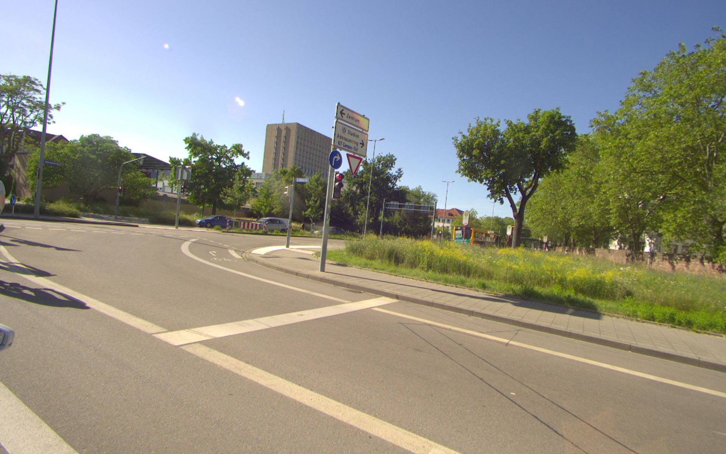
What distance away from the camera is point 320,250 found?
1943 cm

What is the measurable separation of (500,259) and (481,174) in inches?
394

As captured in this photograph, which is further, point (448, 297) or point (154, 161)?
point (154, 161)

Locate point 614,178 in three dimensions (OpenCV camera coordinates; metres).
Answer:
(22.41, -5.09, 33.50)

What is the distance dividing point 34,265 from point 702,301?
1652cm

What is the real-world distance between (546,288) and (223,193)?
41.8 m

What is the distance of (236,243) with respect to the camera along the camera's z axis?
1911 cm

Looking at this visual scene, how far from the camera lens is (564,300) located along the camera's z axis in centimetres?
1056

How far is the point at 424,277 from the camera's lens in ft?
41.9

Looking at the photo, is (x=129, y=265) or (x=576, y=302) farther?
(x=576, y=302)

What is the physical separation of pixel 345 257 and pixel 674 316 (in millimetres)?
10365

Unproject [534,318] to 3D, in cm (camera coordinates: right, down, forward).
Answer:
(391, 180, 858)

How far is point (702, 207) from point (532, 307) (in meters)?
31.9

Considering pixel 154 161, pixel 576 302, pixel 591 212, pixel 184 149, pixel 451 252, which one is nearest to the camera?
pixel 576 302

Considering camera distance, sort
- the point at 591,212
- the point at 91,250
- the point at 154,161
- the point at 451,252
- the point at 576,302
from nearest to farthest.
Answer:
the point at 576,302, the point at 91,250, the point at 451,252, the point at 591,212, the point at 154,161

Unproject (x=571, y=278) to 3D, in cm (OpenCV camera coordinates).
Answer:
(643, 124, 1161)

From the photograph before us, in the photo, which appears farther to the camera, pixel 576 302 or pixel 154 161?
pixel 154 161

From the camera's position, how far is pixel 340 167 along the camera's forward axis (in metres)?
12.2

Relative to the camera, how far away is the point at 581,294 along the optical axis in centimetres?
1138

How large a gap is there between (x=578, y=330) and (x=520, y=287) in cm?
394

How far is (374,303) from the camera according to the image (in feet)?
28.7

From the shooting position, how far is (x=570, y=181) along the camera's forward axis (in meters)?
38.3

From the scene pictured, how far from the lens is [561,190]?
45825mm
